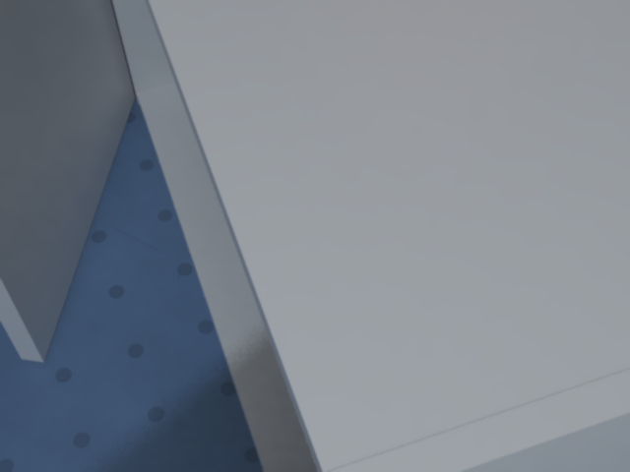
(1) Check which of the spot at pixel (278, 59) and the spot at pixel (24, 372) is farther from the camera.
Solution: The spot at pixel (24, 372), I'd say.
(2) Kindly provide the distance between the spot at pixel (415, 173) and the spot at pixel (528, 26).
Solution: I'd say 79 millimeters.
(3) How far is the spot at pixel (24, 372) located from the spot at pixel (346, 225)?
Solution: Just about 365 millimeters.
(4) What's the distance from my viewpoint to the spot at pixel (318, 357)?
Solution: The depth is 328 millimeters.
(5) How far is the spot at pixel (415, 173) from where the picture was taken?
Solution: That's 364 millimeters.
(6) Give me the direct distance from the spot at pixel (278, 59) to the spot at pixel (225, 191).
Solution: approx 60 millimeters
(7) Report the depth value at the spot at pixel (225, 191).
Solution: Around 363 millimeters.
